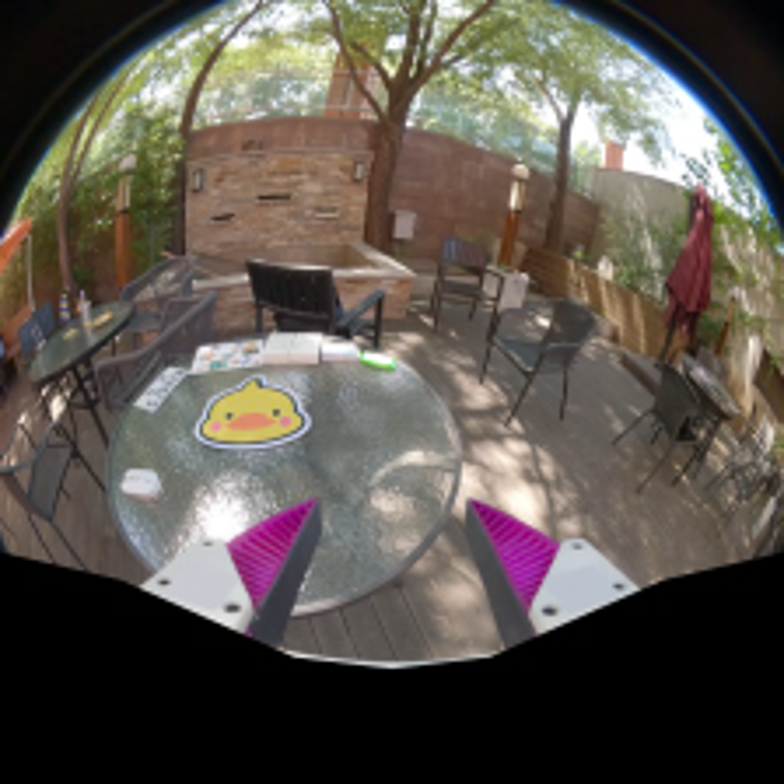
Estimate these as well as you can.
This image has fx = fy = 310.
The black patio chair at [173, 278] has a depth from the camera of 2034 millimeters.
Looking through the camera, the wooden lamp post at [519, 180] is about 3206 millimeters away.
